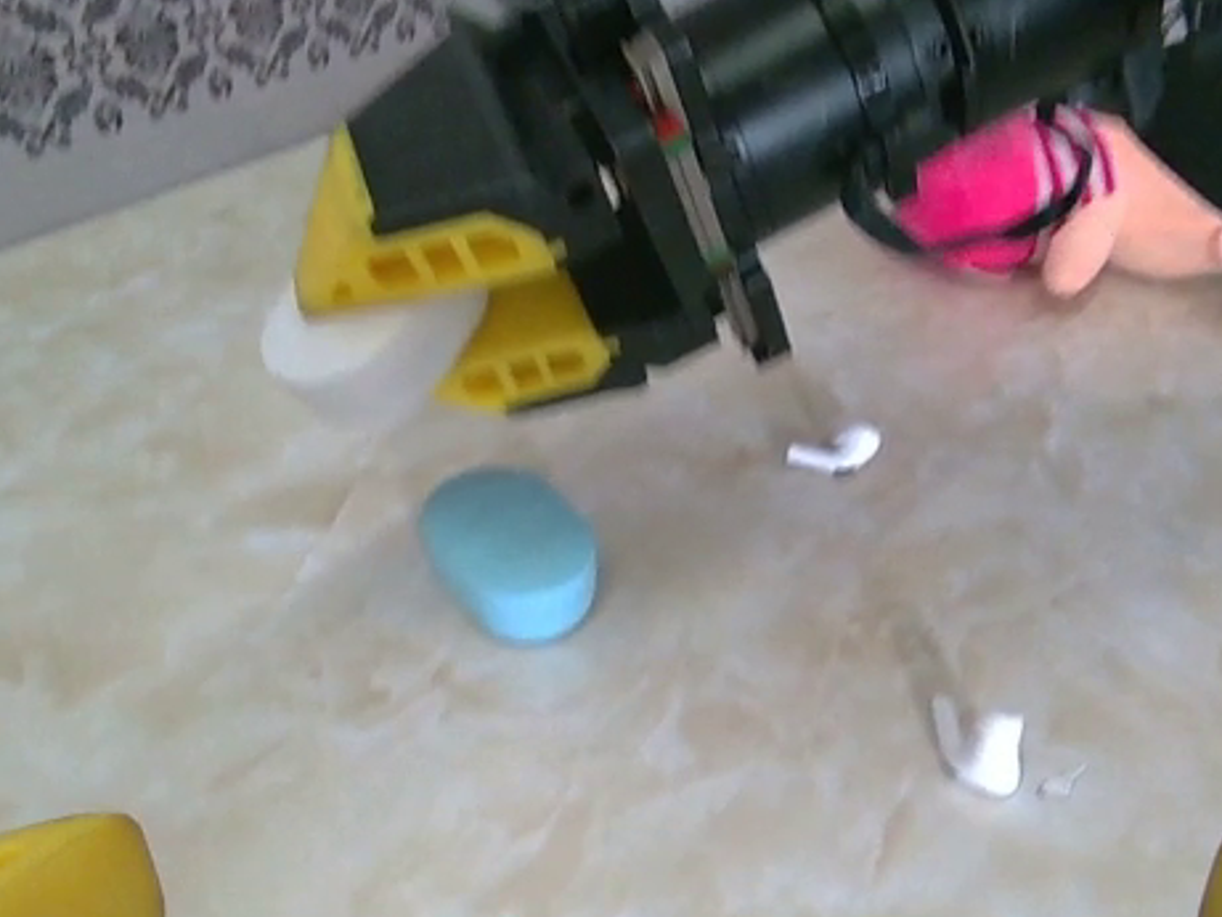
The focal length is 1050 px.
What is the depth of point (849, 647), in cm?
30.5
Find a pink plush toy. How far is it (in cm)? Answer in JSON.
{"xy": [1088, 200], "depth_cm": 43.6}
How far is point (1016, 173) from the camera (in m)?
0.432
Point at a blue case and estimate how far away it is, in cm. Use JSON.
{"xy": [510, 552], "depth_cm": 29.5}
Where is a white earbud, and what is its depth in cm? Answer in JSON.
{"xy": [836, 451], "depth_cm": 36.4}
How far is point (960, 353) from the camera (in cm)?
42.5
